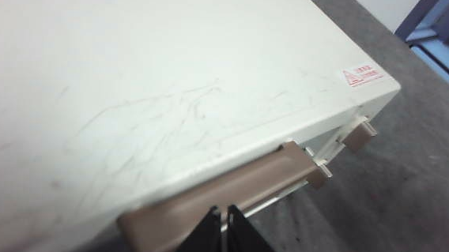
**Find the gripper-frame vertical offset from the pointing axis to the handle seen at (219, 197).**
Down by 37 mm.

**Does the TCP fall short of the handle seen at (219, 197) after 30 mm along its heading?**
Yes.

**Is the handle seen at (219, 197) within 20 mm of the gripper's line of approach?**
No.

